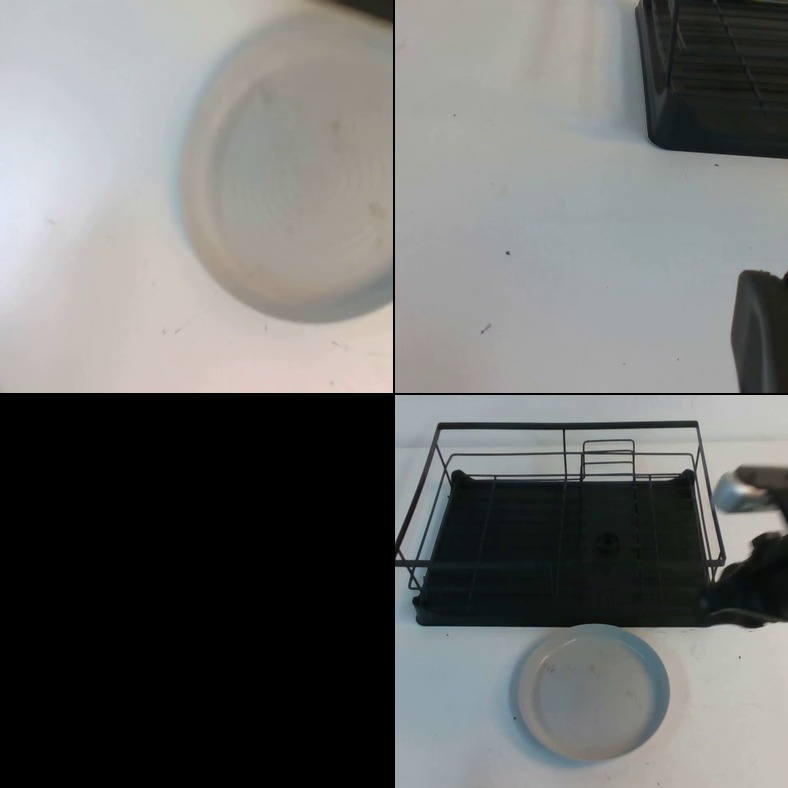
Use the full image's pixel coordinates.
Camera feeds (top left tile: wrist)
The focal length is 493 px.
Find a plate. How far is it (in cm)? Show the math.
Location: (323, 172)
Opposite edges: (260, 311), (383, 36)
Span in pixels = √((383 − 260)² + (311 − 36)²) = 301 px
Physical span ≈ 19.4 cm
Depth = focal length × physical span ÷ span in pixels = 493 × 19.4 ÷ 301 = 31.8 cm
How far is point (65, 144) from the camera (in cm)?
38.9
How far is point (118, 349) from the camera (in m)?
0.357
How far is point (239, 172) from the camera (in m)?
0.339
